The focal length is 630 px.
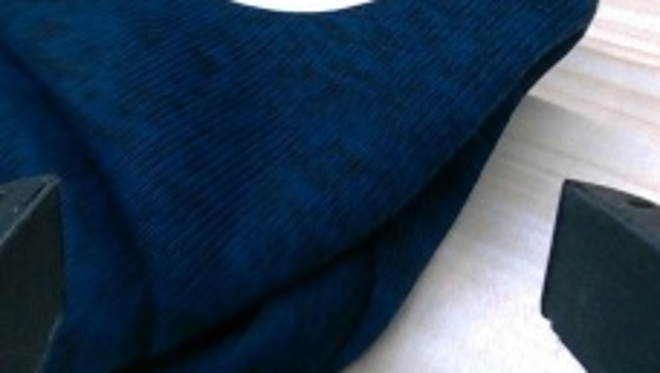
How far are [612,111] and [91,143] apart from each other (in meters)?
0.136

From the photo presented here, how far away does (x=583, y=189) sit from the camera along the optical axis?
92 mm

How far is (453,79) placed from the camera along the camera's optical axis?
14.0 cm

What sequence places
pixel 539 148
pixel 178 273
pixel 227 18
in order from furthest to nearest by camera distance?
1. pixel 539 148
2. pixel 227 18
3. pixel 178 273

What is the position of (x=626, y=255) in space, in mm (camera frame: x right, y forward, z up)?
(36, 83, -8)

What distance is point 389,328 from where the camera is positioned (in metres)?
0.155

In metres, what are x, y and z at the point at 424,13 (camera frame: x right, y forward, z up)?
(0.021, 0.146, 0.040)

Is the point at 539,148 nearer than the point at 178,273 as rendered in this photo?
No

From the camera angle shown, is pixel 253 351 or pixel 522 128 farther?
pixel 522 128

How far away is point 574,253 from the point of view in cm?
9.4

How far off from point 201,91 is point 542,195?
91 mm

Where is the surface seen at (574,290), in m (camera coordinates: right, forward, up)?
(0.034, 0.095, -0.015)

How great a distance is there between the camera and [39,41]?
0.142 metres

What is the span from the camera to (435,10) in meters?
0.146

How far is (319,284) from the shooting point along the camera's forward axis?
0.139 m

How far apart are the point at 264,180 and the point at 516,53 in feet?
0.201

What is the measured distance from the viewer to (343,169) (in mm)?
135

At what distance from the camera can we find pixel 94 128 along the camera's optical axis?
13.0 cm

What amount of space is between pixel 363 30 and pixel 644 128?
0.269ft

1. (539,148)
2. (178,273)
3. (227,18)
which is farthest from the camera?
(539,148)

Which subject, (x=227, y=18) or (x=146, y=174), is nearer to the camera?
(x=146, y=174)

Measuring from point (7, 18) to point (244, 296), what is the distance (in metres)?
0.094

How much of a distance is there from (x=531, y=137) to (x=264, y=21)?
80 millimetres
